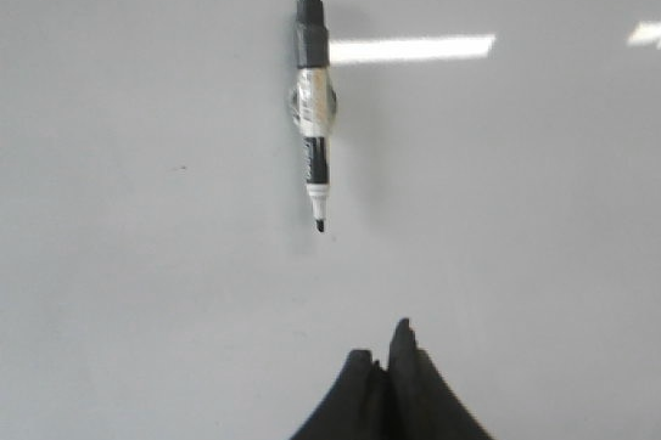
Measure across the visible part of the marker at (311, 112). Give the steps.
Real span: about 2.3 cm
Edges: (296, 112), (334, 112)
Apparent span = 334 - 296 = 38 px
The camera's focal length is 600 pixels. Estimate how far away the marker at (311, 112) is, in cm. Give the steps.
Depth = focal length * real span / apparent span = 600 * 2.3 / 38 = 36.3 cm
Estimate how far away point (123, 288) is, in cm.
38.3
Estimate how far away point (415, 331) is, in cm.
43.1
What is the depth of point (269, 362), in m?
0.41
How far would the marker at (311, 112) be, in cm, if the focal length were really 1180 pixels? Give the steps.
Depth = focal length * real span / apparent span = 1180 * 2.3 / 38 = 71.4 cm
